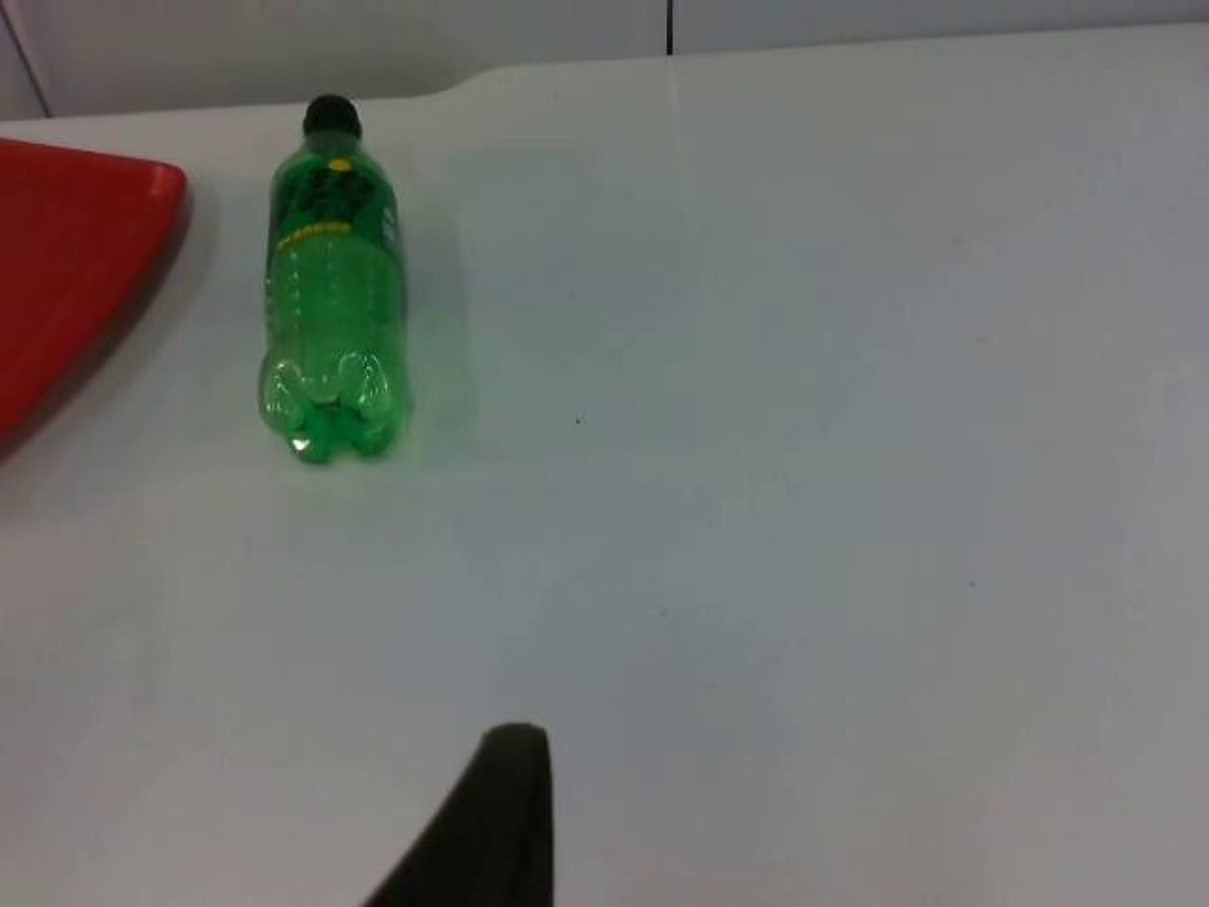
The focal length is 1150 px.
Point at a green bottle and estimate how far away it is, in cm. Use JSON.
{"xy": [333, 373], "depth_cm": 49.0}
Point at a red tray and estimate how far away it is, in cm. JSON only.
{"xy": [85, 222], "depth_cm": 63.1}
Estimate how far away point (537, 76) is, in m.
0.720
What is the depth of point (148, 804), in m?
0.415
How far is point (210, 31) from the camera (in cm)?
70.2
